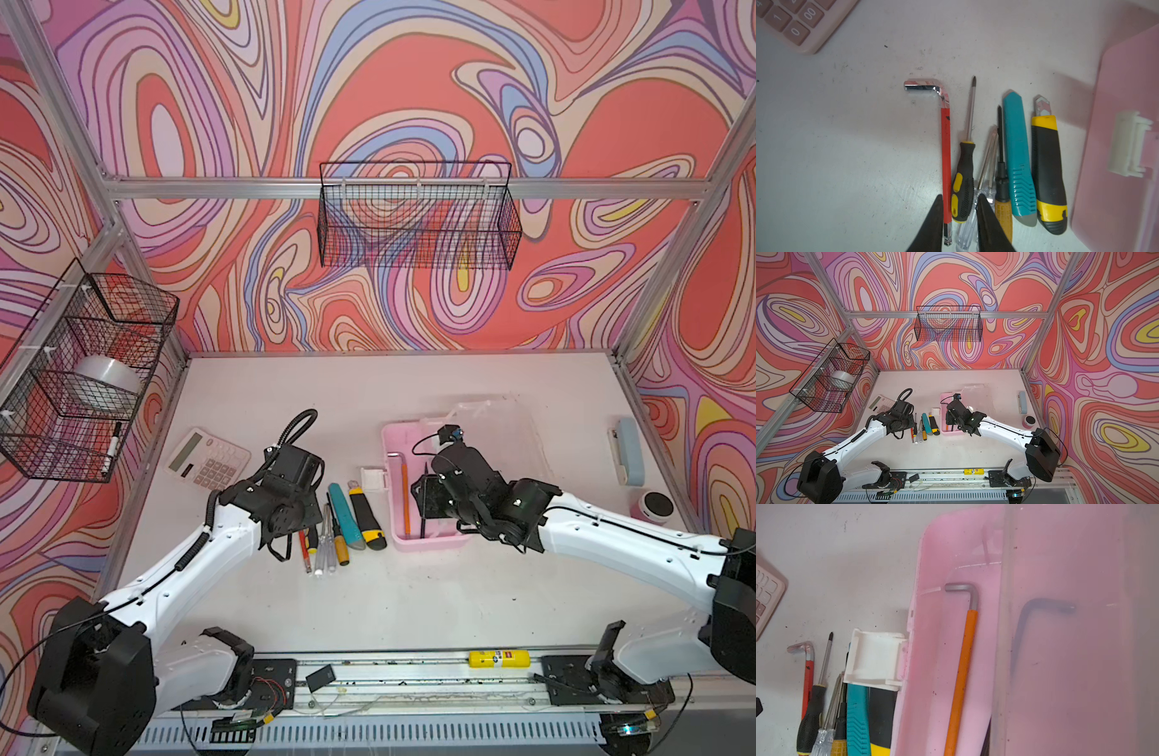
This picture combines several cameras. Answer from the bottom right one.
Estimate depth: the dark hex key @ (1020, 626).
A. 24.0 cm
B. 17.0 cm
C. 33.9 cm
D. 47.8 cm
A
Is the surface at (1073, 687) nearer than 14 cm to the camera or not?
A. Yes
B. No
B
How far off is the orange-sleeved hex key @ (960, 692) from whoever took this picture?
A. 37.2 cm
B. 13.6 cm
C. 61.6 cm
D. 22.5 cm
D
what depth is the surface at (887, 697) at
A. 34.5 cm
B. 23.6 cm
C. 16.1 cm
B
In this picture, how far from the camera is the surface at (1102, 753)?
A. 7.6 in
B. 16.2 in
A
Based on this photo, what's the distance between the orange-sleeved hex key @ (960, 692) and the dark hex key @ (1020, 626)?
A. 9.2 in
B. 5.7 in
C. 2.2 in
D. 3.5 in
D
